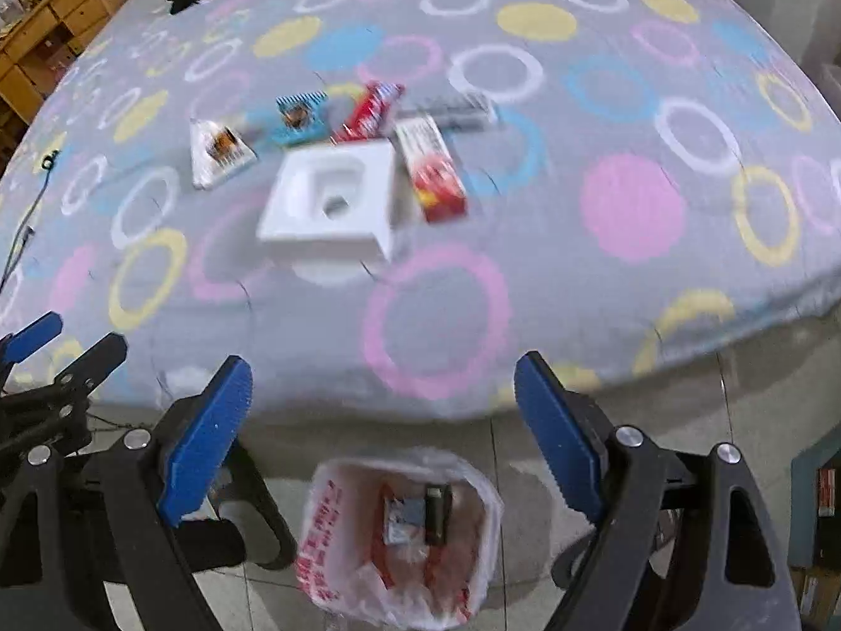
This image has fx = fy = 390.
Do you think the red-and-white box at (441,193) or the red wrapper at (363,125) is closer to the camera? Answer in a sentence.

Between the red-and-white box at (441,193) and the red wrapper at (363,125), the one that comes first in depth is the red-and-white box.

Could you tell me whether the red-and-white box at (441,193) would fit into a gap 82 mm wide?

yes

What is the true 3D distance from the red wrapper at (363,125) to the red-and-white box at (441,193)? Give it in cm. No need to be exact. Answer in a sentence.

The straight-line distance between the red wrapper at (363,125) and the red-and-white box at (441,193) is 11 cm.

